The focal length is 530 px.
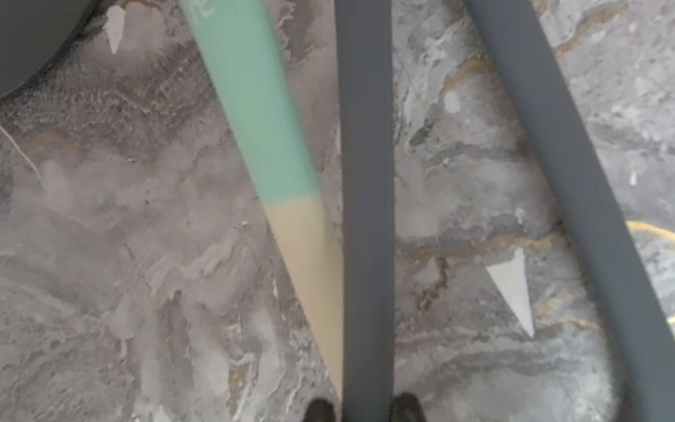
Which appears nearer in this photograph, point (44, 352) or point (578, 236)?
point (578, 236)

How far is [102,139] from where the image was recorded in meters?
0.161

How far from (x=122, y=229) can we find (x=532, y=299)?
117 mm

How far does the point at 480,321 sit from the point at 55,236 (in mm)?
128

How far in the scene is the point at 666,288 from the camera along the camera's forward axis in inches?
4.81

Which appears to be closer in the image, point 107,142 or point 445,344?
point 445,344

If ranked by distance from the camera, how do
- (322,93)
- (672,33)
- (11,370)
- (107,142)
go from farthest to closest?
1. (11,370)
2. (107,142)
3. (322,93)
4. (672,33)

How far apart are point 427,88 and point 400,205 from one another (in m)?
0.029

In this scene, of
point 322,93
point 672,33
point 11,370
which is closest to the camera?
point 672,33

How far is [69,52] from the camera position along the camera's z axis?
15.9cm

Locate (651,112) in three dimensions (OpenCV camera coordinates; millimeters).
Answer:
(73, -21, 116)

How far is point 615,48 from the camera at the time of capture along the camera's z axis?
0.116 m

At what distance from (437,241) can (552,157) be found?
3.5 cm

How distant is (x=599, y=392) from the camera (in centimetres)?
13.1

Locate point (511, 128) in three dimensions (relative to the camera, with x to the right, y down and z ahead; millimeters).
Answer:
(43, -19, 126)

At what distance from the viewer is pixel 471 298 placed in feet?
0.447

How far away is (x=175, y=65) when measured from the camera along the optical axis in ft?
0.491

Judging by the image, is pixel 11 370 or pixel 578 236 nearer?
pixel 578 236

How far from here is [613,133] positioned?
0.119 m

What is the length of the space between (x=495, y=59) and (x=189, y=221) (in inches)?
3.73

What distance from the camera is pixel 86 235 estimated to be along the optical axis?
167 mm

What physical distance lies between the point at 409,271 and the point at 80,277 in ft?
0.332

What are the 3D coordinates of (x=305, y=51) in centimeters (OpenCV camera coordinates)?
(-0.9, -4.0, 13.8)
